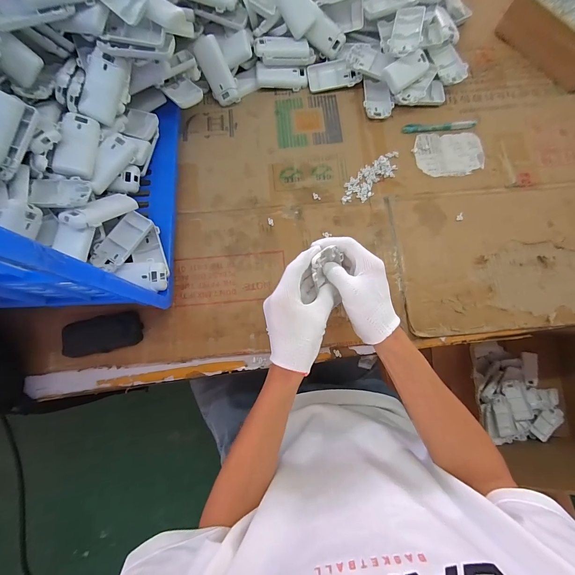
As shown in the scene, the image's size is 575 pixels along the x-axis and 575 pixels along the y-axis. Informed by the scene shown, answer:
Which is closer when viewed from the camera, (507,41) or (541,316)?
(541,316)

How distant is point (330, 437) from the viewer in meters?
0.437

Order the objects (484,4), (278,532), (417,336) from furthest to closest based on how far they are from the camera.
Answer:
(484,4) > (417,336) > (278,532)

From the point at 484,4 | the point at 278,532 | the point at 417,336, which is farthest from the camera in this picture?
the point at 484,4

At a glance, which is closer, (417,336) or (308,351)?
(308,351)

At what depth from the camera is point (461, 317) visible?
0.441 meters

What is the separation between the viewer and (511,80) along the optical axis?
1.701ft

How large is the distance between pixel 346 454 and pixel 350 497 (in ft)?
0.272

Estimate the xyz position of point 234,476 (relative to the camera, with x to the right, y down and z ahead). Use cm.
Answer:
(-6.2, 22.2, 33.7)

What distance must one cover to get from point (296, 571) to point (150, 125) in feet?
1.903

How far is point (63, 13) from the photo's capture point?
0.353 m

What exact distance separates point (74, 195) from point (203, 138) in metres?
0.231

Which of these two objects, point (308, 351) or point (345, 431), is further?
point (345, 431)

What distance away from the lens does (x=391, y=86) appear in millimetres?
478

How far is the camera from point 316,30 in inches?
19.19

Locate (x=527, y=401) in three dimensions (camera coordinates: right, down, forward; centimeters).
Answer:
(60.5, 28.6, 72.4)

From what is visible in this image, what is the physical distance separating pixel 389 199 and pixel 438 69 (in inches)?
9.75

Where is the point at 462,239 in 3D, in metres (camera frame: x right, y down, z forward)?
(0.283, -0.078, 0.465)

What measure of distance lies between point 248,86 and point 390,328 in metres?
0.480

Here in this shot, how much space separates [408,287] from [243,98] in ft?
1.446

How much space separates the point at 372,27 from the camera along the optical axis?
491mm

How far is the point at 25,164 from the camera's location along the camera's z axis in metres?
0.362

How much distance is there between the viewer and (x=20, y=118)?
0.342 m
